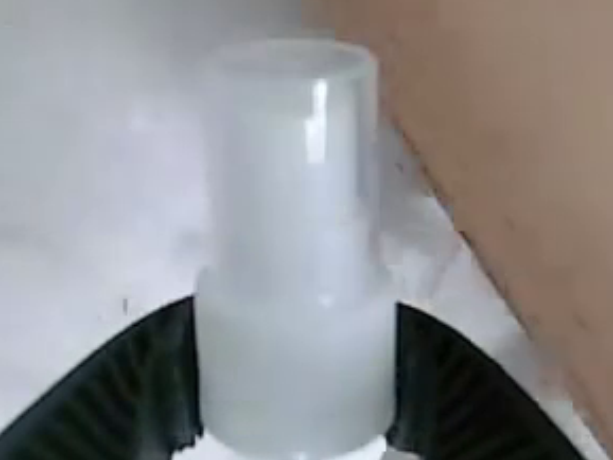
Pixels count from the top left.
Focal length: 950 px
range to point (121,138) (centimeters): 17
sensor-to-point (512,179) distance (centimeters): 17
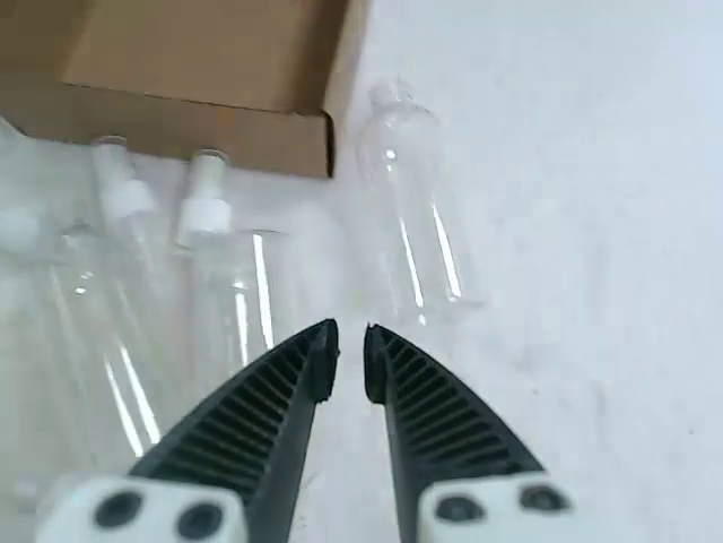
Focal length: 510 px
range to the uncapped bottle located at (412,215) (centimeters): 25
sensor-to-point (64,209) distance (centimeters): 24
